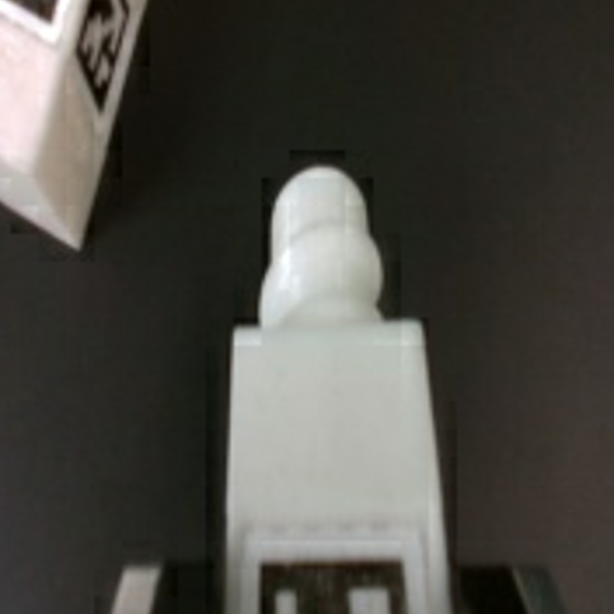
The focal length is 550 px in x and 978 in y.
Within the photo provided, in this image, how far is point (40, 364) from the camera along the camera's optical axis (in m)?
0.146

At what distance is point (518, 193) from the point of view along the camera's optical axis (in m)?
0.160

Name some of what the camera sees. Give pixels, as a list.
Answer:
- leg [333,416]

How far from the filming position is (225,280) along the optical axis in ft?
0.500

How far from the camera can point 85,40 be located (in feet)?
0.443

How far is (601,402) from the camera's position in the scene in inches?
5.95

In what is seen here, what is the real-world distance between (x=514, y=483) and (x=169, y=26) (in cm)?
12.2

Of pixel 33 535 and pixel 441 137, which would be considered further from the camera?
pixel 441 137

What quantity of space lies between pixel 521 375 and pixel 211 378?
0.276 feet

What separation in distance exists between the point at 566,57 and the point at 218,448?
122mm

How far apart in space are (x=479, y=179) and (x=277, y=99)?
60 millimetres

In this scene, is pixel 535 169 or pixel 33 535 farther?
pixel 535 169

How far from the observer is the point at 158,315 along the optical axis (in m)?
0.150

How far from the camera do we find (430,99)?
164 millimetres

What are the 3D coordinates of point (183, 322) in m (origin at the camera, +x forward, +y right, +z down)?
(0.150, -0.034, 0.002)

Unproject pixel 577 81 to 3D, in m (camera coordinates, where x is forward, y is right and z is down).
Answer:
(0.167, 0.081, -0.038)

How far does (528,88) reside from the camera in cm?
16.6
